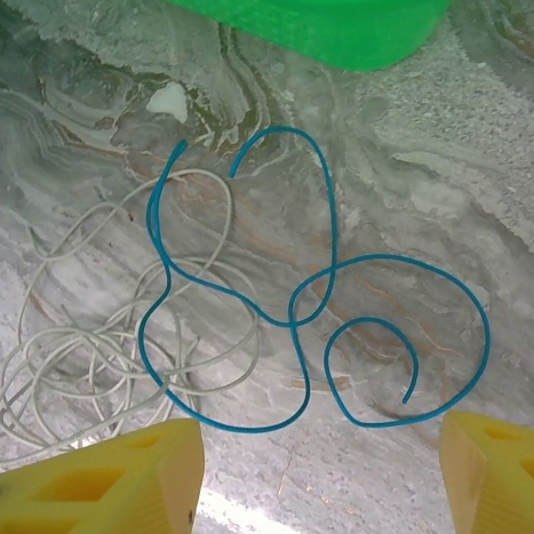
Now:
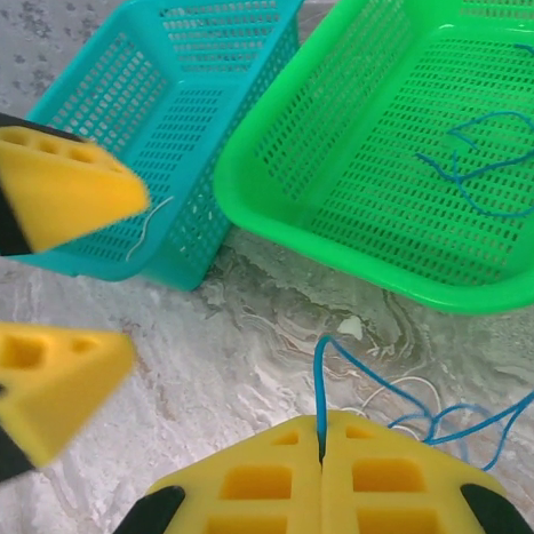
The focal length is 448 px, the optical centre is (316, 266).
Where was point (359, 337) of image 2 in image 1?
[183, 118]
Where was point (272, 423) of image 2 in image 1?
[50, 267]
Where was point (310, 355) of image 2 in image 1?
[104, 151]
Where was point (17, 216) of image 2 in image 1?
out of view
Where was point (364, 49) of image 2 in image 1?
out of view
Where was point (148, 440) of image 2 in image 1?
out of view
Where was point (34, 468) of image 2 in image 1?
moved
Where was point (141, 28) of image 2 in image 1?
out of view
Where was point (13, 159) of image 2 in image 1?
out of view
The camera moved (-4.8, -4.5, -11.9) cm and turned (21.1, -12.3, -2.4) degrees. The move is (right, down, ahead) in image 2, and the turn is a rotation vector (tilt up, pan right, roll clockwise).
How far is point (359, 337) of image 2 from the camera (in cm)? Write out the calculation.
Same point in image 1: (183, 118)
Lens distortion: small
Corrected for the turn = (183, 118) rotated by (-21.1, 12.3, 2.4) degrees = (290, 288)
Shift in x = 290 − 359 = -69 px
Pixels from centre = 290 − 316 = -26 px
Depth = (focal length × move right − pixels from centre × move ahead) / shift = (448 × (-4.8) − (-26) × (-11.9)) / (-69) = (-2150.4 − 309.4) / (-69) = -2459.8 / (-69) = 35.6 cm
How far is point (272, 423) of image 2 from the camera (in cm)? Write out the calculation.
Same point in image 1: (50, 267)
Lens distortion: small
Corrected for the turn = (50, 267) rotated by (-21.1, 12.3, 2.4) degrees = (152, 423)
Shift in x = 152 − 272 = -120 px
Pixels from centre = 152 − 316 = -164 px
Depth = (focal length × move right − pixels from centre × move ahead) / shift = (448 × (-4.8) − (-164) × (-11.9)) / (-120) = (-2150.4 − 1951.6) / (-120) = -4102 / (-120) = 34.2 cm
